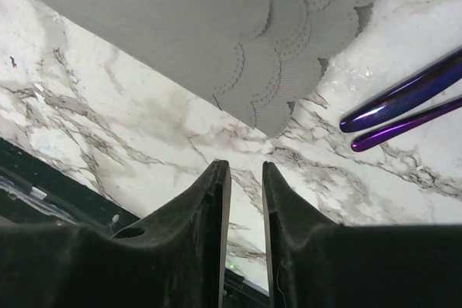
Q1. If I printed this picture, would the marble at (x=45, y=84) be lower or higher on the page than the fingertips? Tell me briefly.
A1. In the picture, the marble at (x=45, y=84) appears higher than the fingertips.

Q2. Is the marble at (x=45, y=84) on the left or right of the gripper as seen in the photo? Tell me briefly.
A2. Left, no doubt.

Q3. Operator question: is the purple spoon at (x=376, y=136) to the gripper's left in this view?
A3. no

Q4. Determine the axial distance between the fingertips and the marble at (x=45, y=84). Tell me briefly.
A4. About 11.8 centimeters.

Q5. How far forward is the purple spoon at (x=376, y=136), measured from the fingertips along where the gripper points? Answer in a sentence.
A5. That'd be 5.8 centimeters.

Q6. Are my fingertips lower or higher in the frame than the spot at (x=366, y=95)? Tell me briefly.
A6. In the frame, the fingertips appear lower than the spot at (x=366, y=95).

